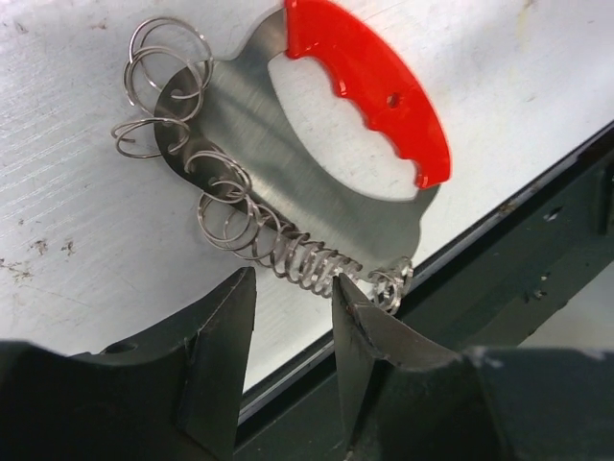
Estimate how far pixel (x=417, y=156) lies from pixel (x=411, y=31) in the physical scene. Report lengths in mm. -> 54 millimeters
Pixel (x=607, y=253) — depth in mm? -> 344 millimeters
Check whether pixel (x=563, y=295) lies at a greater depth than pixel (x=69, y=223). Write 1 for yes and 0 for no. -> 1
